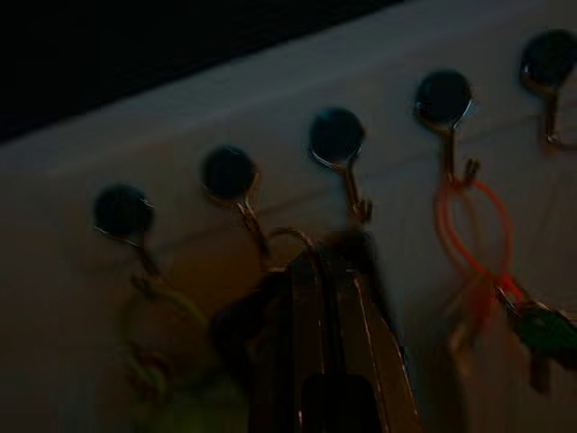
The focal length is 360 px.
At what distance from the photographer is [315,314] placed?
0.080 metres

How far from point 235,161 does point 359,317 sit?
92 mm

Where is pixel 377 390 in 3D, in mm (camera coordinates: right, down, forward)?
(16, 31, 66)

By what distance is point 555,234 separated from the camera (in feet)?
0.531

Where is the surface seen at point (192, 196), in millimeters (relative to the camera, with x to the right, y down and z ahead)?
(-40, -9, 150)

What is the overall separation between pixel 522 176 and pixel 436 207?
4.0 cm

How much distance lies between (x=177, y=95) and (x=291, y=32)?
0.178 ft

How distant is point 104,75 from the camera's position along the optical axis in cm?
15.0

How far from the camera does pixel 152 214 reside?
150 millimetres

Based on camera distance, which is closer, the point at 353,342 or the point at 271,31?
the point at 353,342

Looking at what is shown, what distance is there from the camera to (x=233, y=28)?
151mm

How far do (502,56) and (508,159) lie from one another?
43 mm

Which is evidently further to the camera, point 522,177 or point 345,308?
point 522,177

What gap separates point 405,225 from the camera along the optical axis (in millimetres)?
160

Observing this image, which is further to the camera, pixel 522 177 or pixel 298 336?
pixel 522 177

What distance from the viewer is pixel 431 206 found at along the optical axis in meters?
0.160

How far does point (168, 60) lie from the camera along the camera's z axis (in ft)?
0.494

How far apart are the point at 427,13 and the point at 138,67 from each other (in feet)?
0.400

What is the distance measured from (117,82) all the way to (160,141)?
30mm

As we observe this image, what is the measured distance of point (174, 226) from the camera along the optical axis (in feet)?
0.492

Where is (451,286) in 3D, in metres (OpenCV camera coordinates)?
(0.072, 0.031, 0.163)
